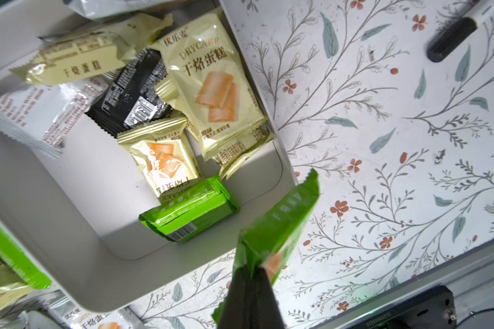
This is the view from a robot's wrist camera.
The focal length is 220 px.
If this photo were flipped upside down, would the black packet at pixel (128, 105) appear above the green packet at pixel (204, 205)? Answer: no
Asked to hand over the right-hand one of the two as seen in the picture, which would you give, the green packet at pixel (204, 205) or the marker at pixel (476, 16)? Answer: the marker
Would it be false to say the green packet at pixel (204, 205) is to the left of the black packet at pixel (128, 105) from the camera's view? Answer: yes
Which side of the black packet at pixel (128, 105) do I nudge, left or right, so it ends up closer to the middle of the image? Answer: left
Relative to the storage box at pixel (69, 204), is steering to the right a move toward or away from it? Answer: away from
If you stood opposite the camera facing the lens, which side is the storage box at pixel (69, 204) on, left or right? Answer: right
